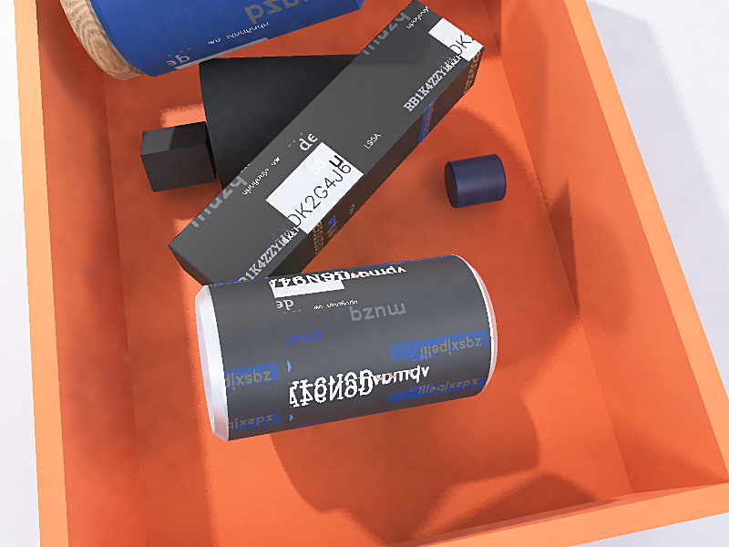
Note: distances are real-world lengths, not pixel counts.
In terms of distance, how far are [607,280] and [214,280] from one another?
21.3 cm

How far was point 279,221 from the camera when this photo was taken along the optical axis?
35.0cm

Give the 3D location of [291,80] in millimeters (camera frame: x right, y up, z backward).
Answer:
(-41, 109, -411)

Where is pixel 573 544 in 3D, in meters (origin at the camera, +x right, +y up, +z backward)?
(0.086, -0.112, -0.300)

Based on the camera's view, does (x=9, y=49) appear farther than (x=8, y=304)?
Yes

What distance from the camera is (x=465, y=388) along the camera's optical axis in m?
0.316

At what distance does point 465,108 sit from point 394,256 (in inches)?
4.73

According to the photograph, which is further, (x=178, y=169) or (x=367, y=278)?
(x=178, y=169)

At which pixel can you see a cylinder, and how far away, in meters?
[475, 180], 0.452 meters

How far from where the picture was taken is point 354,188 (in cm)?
35.9

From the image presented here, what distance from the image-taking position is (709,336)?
0.454m

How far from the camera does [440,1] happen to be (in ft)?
1.743

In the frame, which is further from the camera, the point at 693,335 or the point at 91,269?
the point at 91,269

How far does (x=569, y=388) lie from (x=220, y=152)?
0.815ft

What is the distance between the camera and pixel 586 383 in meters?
0.440

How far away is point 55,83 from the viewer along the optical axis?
394 mm

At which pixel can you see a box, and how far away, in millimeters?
[333, 153], 363 millimeters

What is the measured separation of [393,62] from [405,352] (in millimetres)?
165

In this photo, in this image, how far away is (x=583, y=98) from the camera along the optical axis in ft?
1.272
